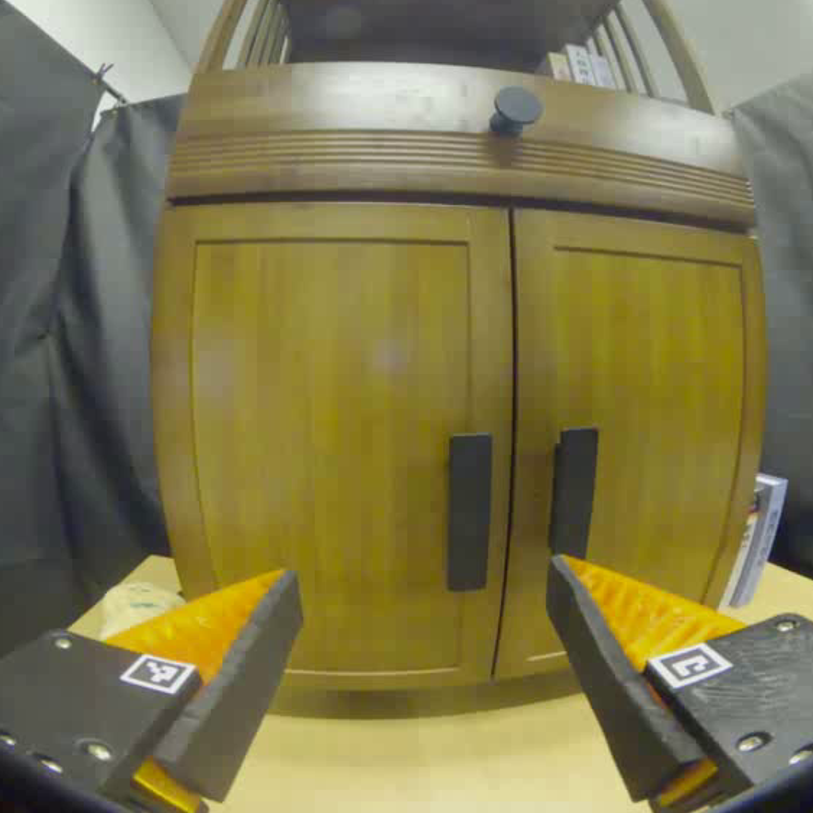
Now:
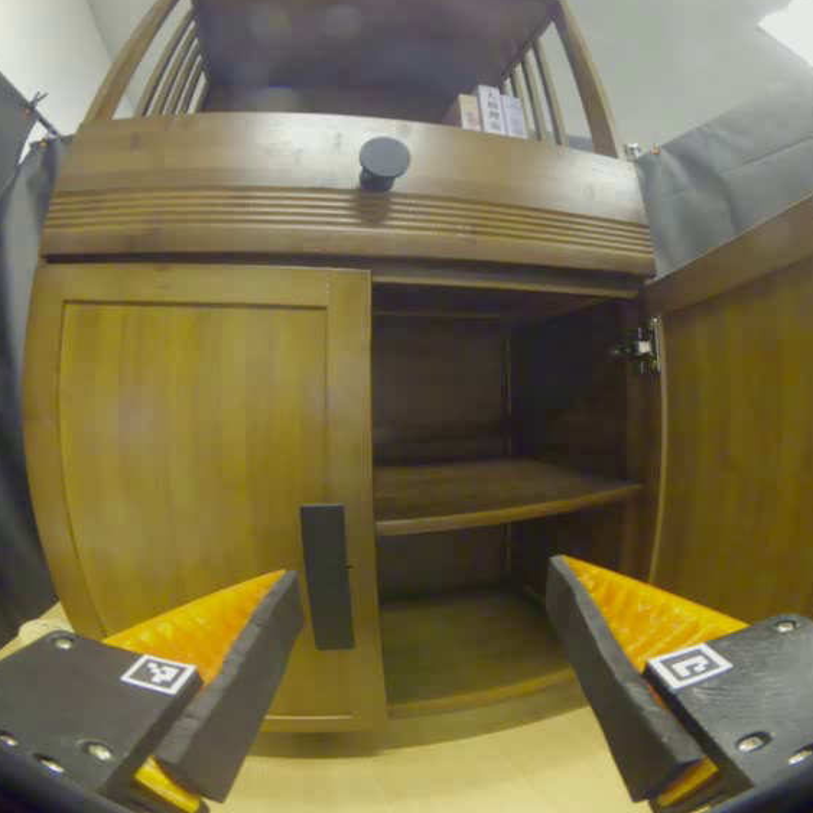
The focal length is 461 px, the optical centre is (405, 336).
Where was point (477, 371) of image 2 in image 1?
hidden
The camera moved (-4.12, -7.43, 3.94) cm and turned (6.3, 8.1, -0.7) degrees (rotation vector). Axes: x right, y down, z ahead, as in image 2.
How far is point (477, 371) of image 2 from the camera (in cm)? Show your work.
In image 1: hidden, so can't triangulate
Depth by eye ≈ 77.8 cm
